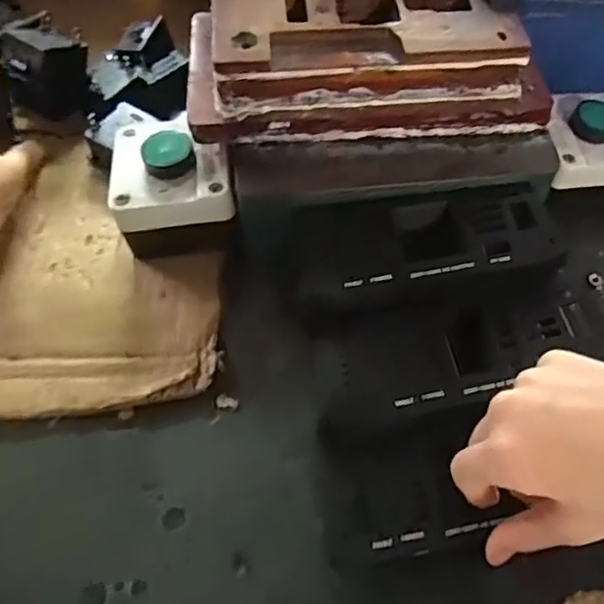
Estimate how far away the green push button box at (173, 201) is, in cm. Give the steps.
Endpoints: (142, 113), (142, 257)
Real size ≈ 8.8 cm
Apparent size = 257 - 113 = 144 px
Focal length ≈ 620 px
Depth = focal length * real size / apparent size = 620 * 8.8 / 144 = 37.9 cm
